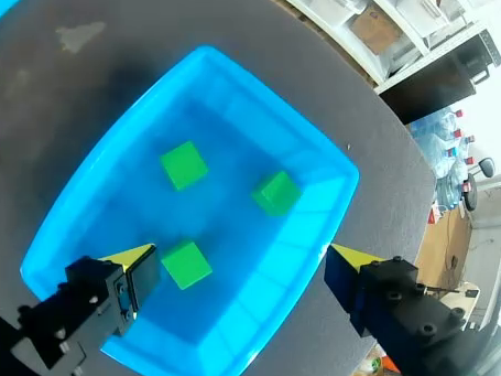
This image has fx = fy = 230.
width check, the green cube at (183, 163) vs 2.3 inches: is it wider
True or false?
false
